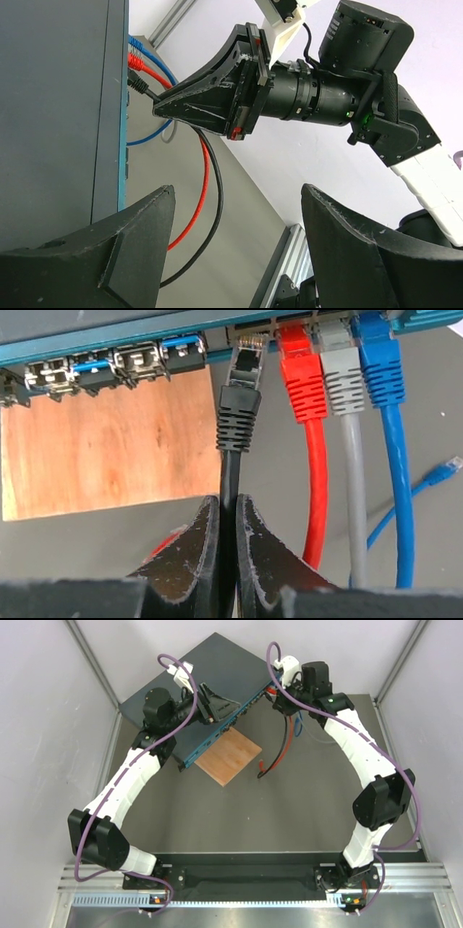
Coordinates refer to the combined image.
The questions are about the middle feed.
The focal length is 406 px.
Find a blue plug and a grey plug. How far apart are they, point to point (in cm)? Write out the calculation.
Blue plug: pixel (378, 365), depth ≈ 13.9 cm
Grey plug: pixel (340, 375), depth ≈ 13.9 cm
Offset across the image ≈ 1.4 cm
Depth offset = 13.9 - 13.9 = 0.0 cm
Total distance = √(offset across the image² + depth offset²) = √(1.4² + 0.0²) = 1.4 cm
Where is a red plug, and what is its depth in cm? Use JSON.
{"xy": [297, 386], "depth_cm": 13.9}
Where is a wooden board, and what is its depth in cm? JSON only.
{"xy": [106, 441], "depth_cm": 41.2}
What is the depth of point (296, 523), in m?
0.41
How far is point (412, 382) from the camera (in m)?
0.43
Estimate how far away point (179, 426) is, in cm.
41.5
